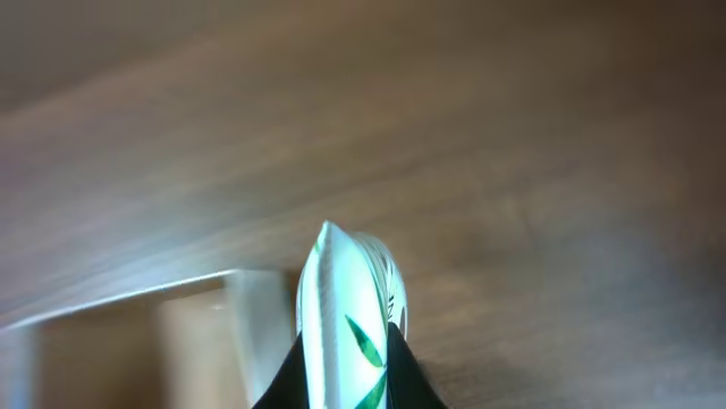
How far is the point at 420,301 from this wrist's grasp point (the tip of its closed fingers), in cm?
25.5

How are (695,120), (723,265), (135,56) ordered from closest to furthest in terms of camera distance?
(723,265) < (695,120) < (135,56)

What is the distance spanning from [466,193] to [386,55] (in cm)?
16.8

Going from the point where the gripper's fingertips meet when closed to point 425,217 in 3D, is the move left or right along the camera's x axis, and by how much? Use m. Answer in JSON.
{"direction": "right", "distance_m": 0.063}

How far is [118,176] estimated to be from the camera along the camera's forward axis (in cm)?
39.7

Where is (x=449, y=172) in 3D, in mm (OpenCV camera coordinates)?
(87, -30, 355)

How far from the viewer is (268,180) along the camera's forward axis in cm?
37.6

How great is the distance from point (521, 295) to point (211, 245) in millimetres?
299

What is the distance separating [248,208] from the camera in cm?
37.3

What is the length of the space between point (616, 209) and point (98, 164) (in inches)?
20.82

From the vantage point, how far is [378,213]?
356mm

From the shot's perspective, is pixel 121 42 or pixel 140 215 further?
pixel 121 42

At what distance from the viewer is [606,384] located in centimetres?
30.7

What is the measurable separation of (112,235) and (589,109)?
49.8 centimetres

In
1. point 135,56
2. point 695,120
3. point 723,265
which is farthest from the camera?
point 135,56

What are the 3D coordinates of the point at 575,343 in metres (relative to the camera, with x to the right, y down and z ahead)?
(0.187, 0.121, 0.315)

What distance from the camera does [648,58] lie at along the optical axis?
353mm

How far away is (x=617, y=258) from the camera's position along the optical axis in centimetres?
32.4

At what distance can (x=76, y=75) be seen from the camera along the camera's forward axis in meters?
0.424

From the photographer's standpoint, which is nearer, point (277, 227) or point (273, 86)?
point (277, 227)

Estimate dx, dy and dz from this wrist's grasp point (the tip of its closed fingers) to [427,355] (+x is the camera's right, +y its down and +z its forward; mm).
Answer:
(60, 101, 233)

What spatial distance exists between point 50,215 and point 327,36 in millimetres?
359

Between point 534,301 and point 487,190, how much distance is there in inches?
4.25

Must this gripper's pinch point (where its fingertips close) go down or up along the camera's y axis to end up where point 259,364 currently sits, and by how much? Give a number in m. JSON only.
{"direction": "down", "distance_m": 0.079}

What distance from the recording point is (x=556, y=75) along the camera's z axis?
0.360 metres

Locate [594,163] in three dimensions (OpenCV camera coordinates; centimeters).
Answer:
(21.9, -3.7, 34.1)

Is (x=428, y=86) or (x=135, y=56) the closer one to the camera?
(x=428, y=86)
